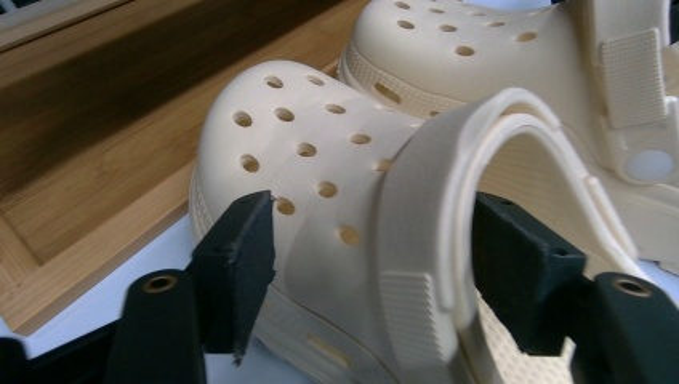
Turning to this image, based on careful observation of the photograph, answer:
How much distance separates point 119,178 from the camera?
0.196 meters

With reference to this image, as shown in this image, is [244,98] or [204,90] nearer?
[244,98]

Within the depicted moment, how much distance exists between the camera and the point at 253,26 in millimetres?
287

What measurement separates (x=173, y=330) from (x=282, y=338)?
68 mm

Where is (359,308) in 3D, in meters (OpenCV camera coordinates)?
(0.006, 0.035, 0.105)

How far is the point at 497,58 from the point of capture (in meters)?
0.170

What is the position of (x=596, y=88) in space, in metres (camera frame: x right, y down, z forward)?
(0.113, -0.046, 0.151)

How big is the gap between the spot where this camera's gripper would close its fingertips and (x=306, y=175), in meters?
0.026

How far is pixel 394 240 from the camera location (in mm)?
97

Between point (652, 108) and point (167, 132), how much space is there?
249 millimetres

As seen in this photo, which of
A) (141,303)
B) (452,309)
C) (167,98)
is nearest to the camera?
(141,303)

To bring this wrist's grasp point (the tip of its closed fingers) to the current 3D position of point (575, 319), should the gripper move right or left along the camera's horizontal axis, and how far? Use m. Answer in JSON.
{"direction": "right", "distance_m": 0.037}

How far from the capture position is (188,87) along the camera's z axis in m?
0.242

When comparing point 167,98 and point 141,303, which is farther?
point 167,98

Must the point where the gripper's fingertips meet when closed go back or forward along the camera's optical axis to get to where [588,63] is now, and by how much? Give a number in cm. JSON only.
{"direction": "forward", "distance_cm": 3.6}

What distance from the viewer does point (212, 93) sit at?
0.786 ft

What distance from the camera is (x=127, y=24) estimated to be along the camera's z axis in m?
0.279

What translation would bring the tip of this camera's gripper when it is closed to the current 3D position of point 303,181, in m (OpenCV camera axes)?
(-0.022, -0.011, 0.005)

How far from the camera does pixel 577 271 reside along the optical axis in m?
0.067

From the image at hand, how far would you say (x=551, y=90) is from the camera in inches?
6.32

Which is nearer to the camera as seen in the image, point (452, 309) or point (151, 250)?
point (452, 309)

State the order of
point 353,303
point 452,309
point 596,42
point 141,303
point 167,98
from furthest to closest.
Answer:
point 167,98, point 596,42, point 353,303, point 452,309, point 141,303

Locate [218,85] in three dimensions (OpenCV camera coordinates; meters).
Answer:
(-0.085, -0.075, 0.244)

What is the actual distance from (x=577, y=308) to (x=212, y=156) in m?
0.125

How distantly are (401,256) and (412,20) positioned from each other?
154 millimetres

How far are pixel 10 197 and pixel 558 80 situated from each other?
284 mm
